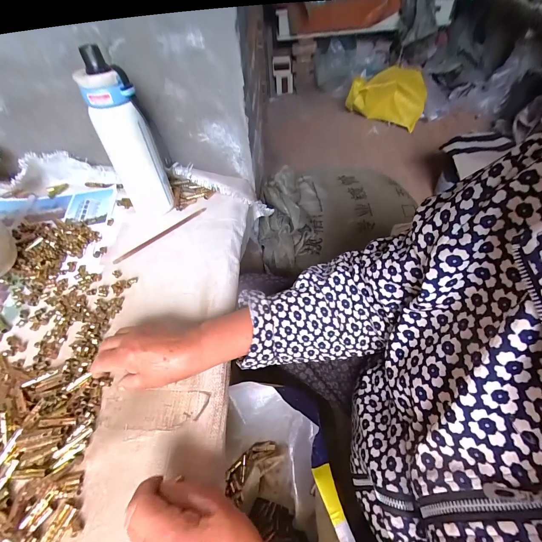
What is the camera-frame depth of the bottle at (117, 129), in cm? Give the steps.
Opposite edges: (87, 44), (158, 215)
Physical span across the view ≈ 28.7 cm
Apparent span = sqrt((158 - 87)^2 + (215 - 44)^2) = 185 px
Focal length ≈ 290 px
Depth = focal length * physical span / apparent span = 290 * 28.7 / 185 = 45.0 cm
